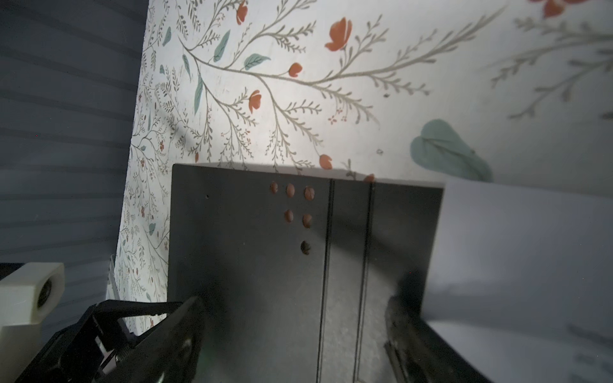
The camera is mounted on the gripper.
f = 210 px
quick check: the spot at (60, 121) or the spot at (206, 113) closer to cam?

spot at (206, 113)

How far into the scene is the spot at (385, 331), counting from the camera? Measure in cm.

9.7

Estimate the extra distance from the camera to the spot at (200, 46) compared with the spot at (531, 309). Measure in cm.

15.4

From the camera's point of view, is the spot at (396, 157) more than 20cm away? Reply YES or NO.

NO

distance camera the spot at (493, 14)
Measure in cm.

7.6

